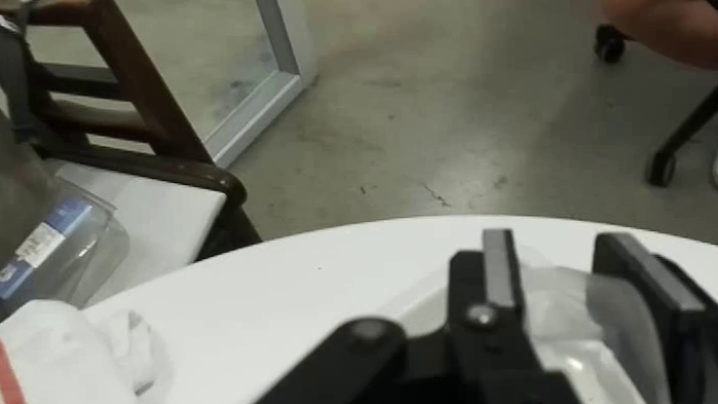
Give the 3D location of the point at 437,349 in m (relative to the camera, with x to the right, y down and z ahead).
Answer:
(0.013, 0.025, 0.126)

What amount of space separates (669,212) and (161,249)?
3.432 feet

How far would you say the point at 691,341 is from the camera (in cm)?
12.9

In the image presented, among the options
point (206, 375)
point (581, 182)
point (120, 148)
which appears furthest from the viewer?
point (581, 182)

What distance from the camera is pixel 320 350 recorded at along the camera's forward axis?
4.64 inches

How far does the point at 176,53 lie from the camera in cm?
215.0

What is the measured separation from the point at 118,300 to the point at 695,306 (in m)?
0.475

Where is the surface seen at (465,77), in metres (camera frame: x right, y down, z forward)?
(0.269, -0.312, 1.874)

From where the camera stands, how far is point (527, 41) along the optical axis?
191.2 centimetres

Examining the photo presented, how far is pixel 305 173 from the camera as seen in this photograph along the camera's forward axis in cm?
177.3

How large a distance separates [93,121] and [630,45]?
4.460 ft

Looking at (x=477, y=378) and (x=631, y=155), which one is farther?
(x=631, y=155)

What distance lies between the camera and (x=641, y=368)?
5.25 inches

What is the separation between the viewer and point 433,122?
178.9cm

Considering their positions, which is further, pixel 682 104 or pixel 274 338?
pixel 682 104

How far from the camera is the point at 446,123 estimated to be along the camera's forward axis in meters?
1.774

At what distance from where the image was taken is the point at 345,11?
7.255 ft

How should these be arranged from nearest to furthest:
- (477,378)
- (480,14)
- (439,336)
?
(477,378) → (439,336) → (480,14)

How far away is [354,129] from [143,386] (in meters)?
1.404

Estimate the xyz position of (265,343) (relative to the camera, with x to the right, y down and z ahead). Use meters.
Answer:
(-0.059, 0.091, 0.490)

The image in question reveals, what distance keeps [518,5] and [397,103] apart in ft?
1.556

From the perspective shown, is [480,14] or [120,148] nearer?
[120,148]

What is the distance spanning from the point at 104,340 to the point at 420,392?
411mm
